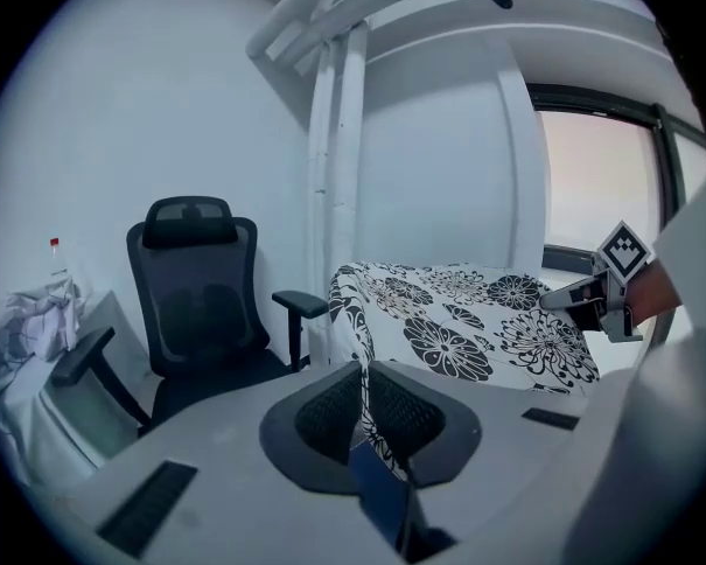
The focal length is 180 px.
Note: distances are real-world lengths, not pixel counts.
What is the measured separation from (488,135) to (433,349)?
652mm

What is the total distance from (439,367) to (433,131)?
69.8cm

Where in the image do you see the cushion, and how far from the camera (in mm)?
(473, 322), 209 mm

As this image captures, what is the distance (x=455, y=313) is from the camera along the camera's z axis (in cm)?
22.7

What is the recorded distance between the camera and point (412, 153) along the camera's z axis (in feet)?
1.717

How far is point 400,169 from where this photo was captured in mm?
570

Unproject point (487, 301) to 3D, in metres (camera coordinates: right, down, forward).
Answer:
(0.230, 0.035, 0.258)

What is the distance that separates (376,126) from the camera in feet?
1.816

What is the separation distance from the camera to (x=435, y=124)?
1.436 ft

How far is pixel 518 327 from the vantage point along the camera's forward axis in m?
0.197

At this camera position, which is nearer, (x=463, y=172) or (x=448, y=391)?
(x=448, y=391)

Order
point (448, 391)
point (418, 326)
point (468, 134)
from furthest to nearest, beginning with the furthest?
point (468, 134)
point (418, 326)
point (448, 391)

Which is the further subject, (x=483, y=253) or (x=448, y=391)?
(x=483, y=253)

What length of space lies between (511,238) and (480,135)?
1.129 feet

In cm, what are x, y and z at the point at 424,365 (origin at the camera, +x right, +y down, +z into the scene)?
(6.5, 7.8, 14.8)

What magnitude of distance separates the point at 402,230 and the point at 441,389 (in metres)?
0.646

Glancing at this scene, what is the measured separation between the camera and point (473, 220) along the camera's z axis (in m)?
0.483

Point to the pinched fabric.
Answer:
(376, 429)

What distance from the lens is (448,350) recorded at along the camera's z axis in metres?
0.167
